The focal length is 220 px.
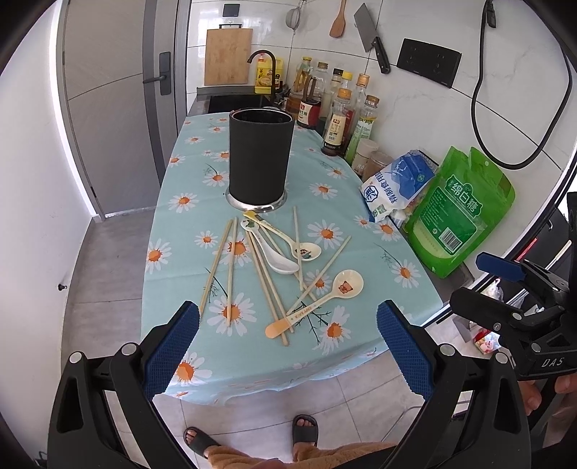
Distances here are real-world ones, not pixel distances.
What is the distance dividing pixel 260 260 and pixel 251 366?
0.509 ft

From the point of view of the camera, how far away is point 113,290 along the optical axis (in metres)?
1.083

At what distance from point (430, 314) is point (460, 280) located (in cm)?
10.4

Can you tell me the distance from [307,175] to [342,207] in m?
0.126

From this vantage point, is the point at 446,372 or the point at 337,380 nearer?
the point at 446,372

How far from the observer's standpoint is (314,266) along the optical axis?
34.0 centimetres

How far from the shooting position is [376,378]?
1.000m

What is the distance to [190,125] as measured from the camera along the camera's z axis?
0.669 meters

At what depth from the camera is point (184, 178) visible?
0.448 metres

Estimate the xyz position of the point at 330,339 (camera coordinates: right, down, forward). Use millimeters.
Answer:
(53, 126, 264)

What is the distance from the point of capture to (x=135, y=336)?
0.946 meters

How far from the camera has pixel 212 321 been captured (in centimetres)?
25.8

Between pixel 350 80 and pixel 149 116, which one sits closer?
pixel 350 80

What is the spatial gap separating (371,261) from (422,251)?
11.7 cm

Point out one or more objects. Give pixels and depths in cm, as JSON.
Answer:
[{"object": "black holder", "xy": [258, 159], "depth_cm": 32.9}, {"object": "table", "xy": [364, 224], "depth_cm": 42.5}]

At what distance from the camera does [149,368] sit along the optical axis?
2.28 inches

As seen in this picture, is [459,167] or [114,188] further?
[114,188]

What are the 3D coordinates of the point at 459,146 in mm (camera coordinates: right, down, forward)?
(324, -181, 303)
